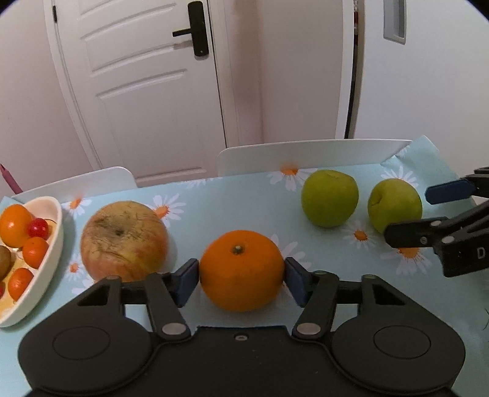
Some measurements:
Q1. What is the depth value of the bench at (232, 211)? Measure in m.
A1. Close to 0.225 m.

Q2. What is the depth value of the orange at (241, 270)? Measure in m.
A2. Close to 0.124 m.

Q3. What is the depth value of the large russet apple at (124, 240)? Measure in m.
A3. Close to 0.137 m.

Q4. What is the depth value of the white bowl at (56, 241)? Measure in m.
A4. Close to 0.173 m.

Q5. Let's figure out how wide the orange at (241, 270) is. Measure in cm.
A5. Close to 5.2 cm.

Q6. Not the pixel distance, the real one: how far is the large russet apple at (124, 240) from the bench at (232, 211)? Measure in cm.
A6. Roughly 11.4 cm.

